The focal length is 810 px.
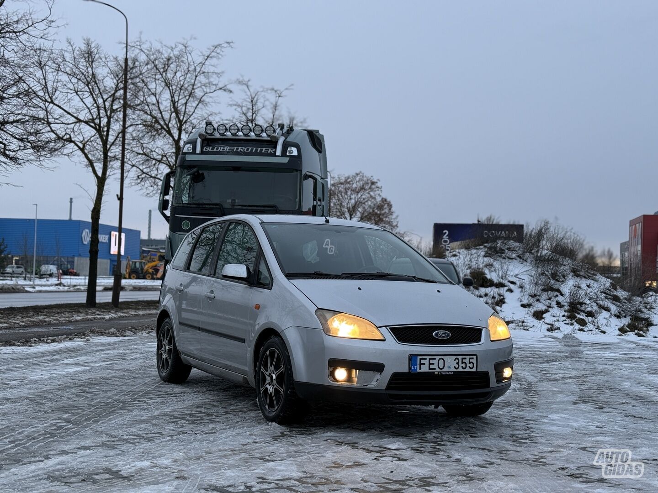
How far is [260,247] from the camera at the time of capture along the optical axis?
6.82 metres

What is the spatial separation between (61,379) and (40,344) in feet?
13.3

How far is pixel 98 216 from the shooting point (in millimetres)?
23297

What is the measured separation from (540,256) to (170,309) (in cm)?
1801

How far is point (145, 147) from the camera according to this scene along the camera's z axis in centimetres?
2514

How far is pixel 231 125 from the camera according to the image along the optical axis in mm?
15070

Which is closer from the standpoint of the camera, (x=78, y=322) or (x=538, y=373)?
(x=538, y=373)

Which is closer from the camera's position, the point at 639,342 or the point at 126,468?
the point at 126,468

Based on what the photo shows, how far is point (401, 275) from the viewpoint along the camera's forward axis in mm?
6727

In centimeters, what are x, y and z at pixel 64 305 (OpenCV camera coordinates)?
(-751, 167, 2291)

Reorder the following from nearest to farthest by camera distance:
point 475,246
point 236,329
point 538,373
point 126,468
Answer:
point 126,468
point 236,329
point 538,373
point 475,246

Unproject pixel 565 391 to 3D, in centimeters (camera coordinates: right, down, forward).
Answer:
(241, 148, 823)

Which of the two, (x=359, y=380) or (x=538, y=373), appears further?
(x=538, y=373)

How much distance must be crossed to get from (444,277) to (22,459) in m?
3.75

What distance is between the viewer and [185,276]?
26.4 feet

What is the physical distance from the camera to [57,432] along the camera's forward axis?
5.68 meters

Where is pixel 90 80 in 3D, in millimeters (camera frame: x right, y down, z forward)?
(-6785, -4733, 22953)

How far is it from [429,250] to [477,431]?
21941mm

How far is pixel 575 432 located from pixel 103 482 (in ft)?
11.3

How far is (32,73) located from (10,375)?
41.1 feet

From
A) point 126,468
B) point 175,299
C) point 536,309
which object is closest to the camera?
point 126,468

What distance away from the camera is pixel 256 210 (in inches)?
562

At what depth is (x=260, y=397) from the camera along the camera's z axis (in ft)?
20.6
